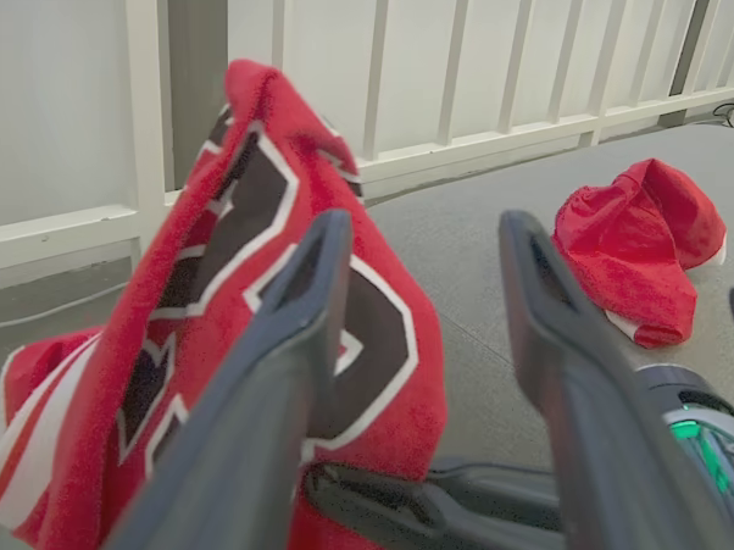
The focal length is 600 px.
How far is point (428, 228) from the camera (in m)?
0.66
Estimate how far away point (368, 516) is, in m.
0.12
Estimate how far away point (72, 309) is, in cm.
86.7
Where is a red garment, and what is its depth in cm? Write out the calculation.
Location: (639, 226)
Opposite edges: (591, 186), (696, 297)
Apparent size = sqrt((696 - 591)^2 + (297 - 186)^2) = 153 px
Actual size: about 12.8 cm
Depth = focal length * actual size / apparent size = 600 * 12.8 / 153 = 50.2 cm
